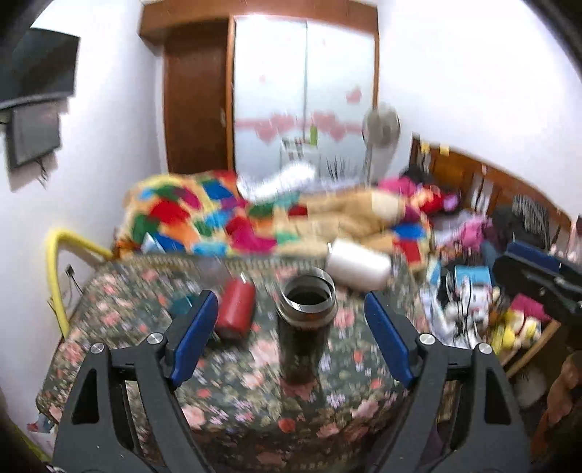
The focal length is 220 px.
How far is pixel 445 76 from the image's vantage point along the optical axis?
1.006 metres

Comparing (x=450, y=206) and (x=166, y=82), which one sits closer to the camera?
(x=450, y=206)

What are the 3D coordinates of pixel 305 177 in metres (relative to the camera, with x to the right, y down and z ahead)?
(0.071, -0.290, 1.109)

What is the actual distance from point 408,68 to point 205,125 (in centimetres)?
232.3

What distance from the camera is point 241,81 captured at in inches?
68.22

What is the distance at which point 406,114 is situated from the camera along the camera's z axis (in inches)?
62.34

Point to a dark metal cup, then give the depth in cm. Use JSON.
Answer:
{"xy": [305, 324], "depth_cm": 19.5}

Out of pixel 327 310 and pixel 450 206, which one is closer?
pixel 327 310

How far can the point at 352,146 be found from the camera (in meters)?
2.208

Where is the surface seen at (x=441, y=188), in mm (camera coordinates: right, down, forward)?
(918, -282, 1121)

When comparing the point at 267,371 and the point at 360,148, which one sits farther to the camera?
the point at 360,148

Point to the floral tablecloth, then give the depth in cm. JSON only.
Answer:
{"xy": [233, 393], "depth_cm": 27.3}

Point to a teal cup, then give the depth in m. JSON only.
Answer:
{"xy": [180, 305], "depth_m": 0.338}

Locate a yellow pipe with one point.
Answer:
[52, 267]

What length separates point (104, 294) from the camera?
0.447 meters

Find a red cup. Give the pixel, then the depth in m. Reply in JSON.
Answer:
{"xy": [236, 309], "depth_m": 0.359}

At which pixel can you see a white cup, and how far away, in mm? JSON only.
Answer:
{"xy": [357, 263], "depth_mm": 436}

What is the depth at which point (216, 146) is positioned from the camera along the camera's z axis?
2.533 m

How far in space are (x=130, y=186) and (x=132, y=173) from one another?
144 millimetres

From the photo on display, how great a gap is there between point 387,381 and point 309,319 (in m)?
0.237

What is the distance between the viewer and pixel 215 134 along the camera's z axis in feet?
8.040

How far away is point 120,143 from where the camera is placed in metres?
1.455

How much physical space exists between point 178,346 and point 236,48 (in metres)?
2.383
